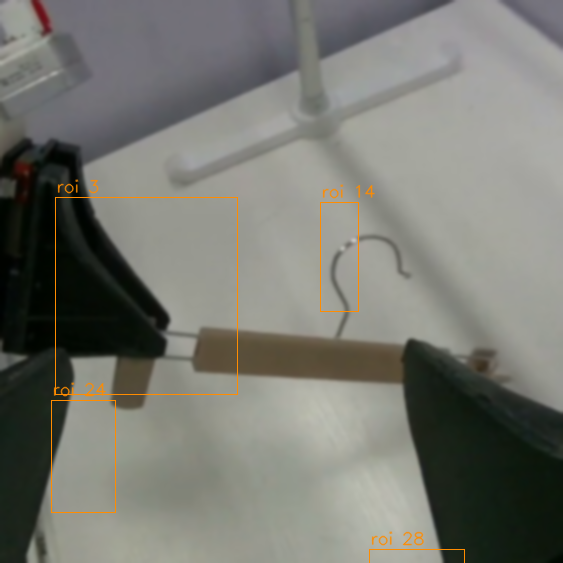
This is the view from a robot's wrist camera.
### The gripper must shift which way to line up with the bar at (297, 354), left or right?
right

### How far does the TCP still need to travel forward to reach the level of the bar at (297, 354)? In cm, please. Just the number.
11.1

